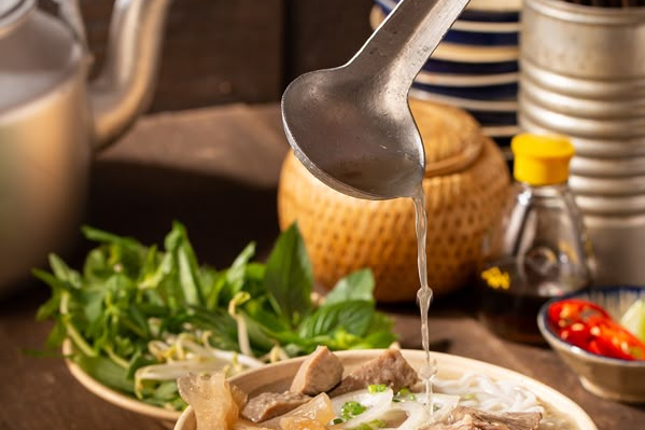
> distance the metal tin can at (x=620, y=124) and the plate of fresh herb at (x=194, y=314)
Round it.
That's roughly 1 foot.
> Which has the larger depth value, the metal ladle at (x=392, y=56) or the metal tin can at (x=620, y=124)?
My answer is the metal tin can.
